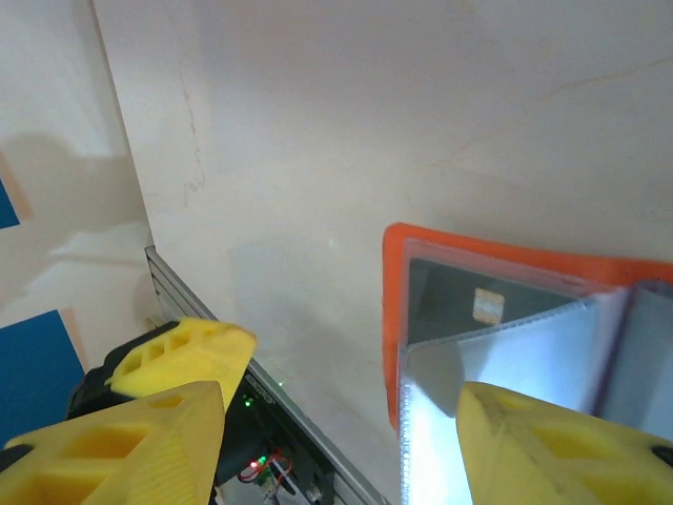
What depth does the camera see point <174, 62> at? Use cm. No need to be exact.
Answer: about 30 cm
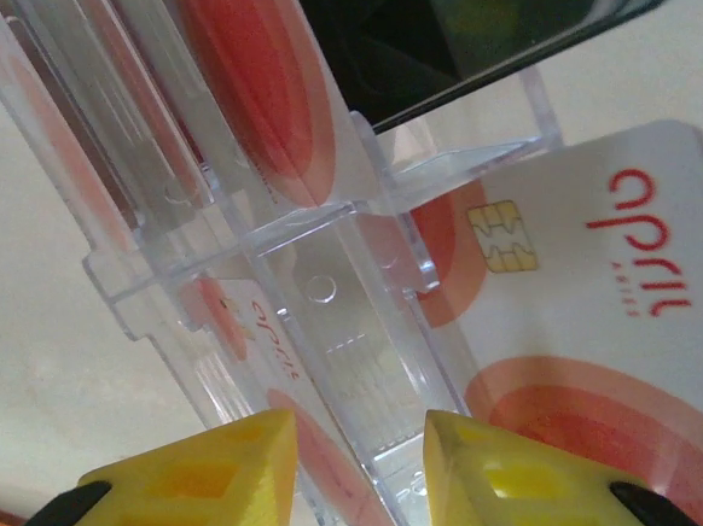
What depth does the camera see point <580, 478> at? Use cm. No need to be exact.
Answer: about 7 cm
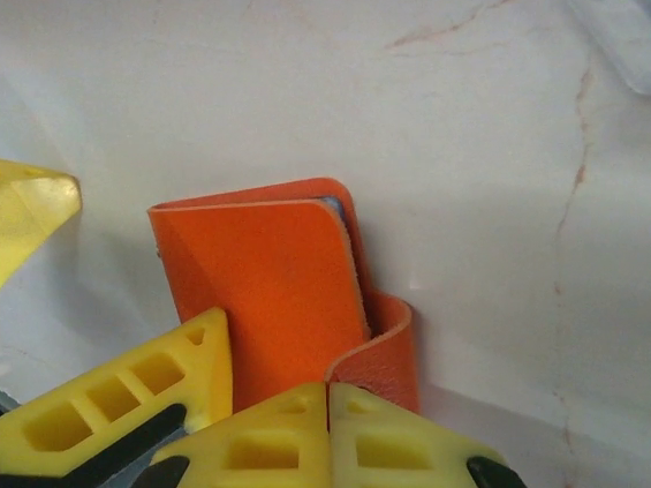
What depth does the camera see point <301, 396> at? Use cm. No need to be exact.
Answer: about 8 cm
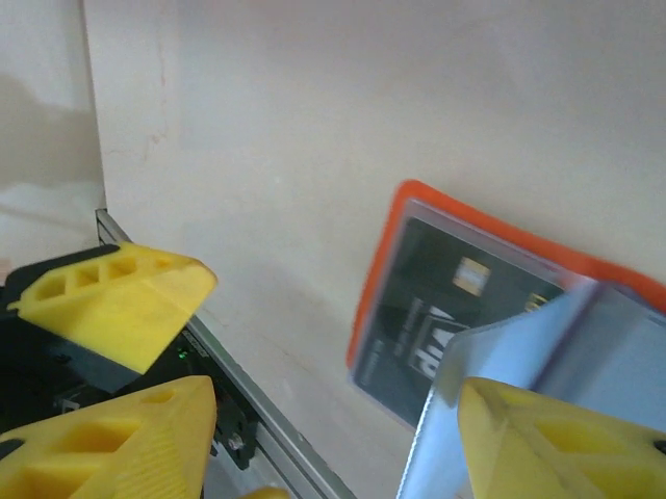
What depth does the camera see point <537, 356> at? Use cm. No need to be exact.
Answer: about 12 cm
